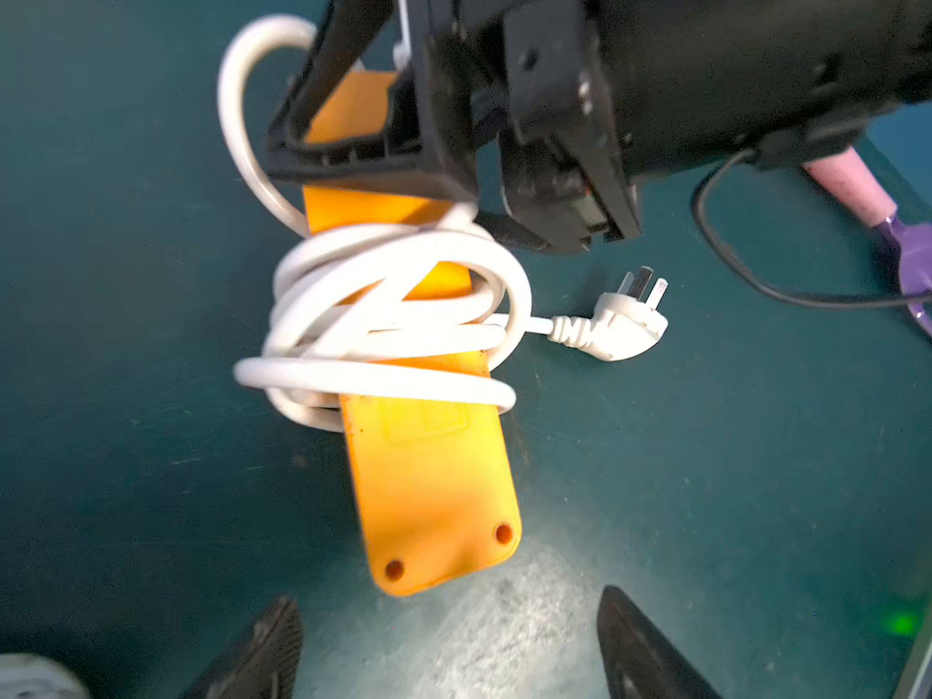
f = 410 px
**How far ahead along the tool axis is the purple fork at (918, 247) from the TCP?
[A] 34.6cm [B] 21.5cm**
B

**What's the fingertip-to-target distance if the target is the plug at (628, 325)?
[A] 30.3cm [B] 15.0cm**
B

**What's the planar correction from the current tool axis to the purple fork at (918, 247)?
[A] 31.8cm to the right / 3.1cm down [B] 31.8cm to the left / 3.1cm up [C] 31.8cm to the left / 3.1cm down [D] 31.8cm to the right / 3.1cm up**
D

